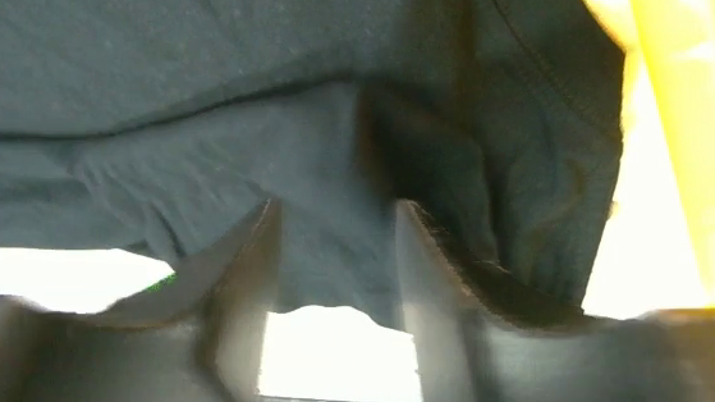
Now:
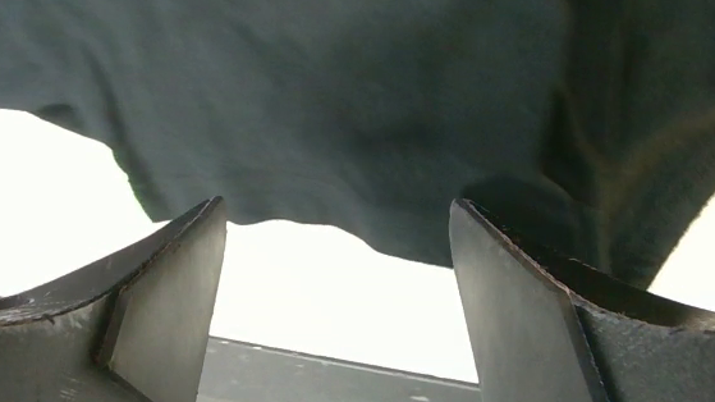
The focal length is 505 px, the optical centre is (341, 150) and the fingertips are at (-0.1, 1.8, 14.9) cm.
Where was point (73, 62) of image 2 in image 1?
[145, 215]
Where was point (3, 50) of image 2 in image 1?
[95, 212]
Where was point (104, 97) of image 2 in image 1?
[169, 237]
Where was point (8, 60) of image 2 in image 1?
[99, 218]
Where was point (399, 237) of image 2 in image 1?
[386, 312]
